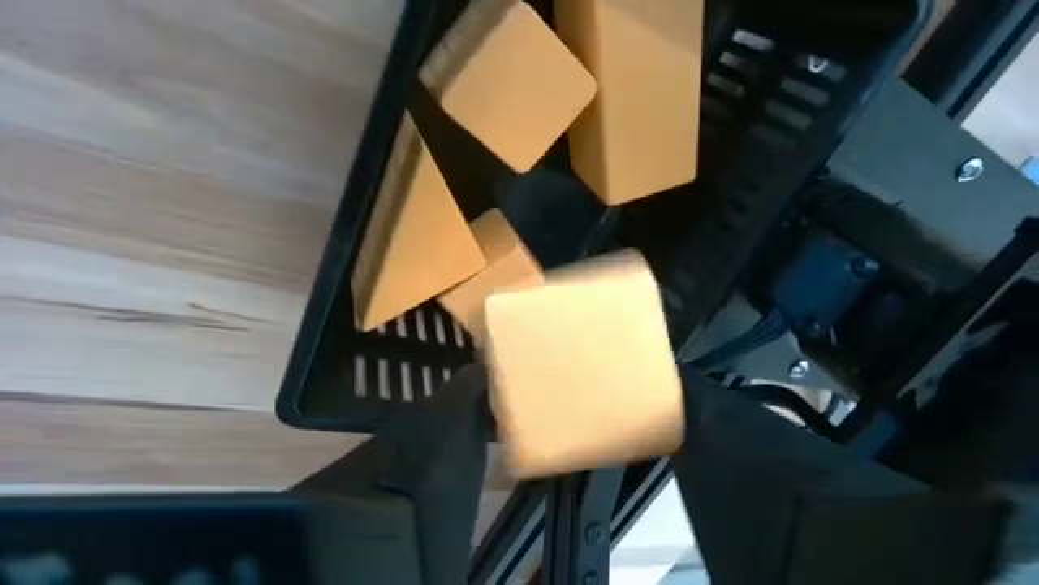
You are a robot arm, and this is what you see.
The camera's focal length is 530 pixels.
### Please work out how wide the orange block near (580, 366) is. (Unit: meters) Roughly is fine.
About 0.03 m.

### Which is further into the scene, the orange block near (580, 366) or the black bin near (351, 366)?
Farther: the black bin

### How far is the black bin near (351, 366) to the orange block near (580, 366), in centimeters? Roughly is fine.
Close to 8 cm.

